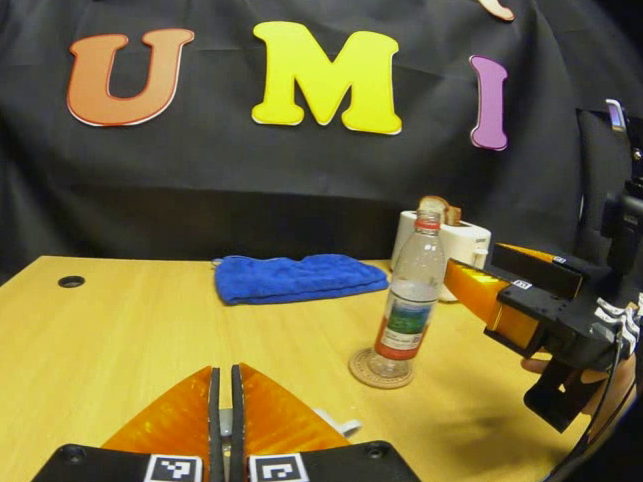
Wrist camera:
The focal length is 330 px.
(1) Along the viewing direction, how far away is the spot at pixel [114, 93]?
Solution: The camera is 549 mm from the spot at pixel [114, 93].
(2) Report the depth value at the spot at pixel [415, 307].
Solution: It's about 338 mm away.
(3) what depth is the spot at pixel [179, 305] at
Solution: About 472 mm from the camera.
